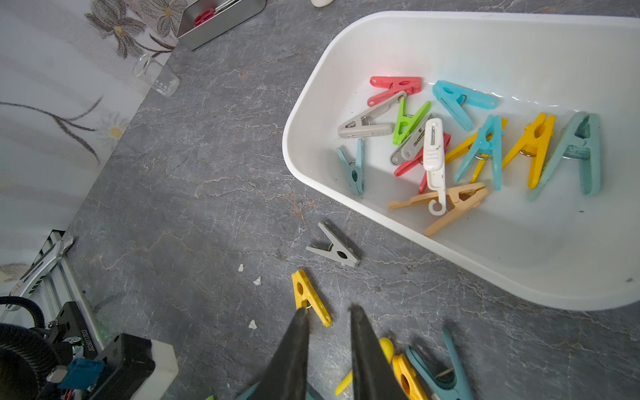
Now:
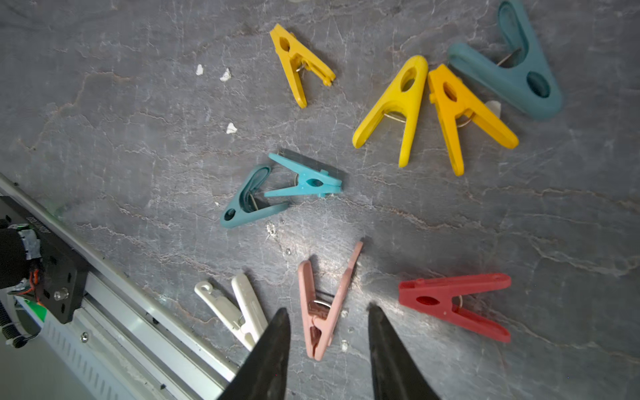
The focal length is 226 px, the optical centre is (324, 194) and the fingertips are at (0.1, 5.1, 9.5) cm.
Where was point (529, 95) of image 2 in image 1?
out of view
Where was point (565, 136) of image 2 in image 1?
out of view
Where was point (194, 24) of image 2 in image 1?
[245, 233]
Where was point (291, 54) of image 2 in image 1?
[303, 298]
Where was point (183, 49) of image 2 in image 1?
[233, 247]
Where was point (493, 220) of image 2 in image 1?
out of view
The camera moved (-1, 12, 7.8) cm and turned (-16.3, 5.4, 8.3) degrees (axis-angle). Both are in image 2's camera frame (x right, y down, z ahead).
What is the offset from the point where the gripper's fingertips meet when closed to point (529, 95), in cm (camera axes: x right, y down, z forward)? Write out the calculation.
Same point in image 1: out of view, so can't triangulate
Estimated depth ≈ 10.8 cm
Right of the camera ≈ 9.8 cm
Down from the camera ≈ -4.4 cm
From the fingertips = (right, down, depth) − fingertips = (9.8, -4.4, 10.8) − (0.1, 5.1, 9.5) = (9.7, -9.5, 1.3) cm
Would closing now pinch that exact spot? no
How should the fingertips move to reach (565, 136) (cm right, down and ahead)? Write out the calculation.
Same point in image 1: out of view, so can't triangulate
Estimated depth ≈ 11.4 cm
Right of the camera ≈ 12.2 cm
Down from the camera ≈ -2.7 cm
From the fingertips = (right, down, depth) − fingertips = (12.2, -2.7, 11.4) − (0.1, 5.1, 9.5) = (12.1, -7.8, 1.9) cm
Would closing now pinch that exact spot? no
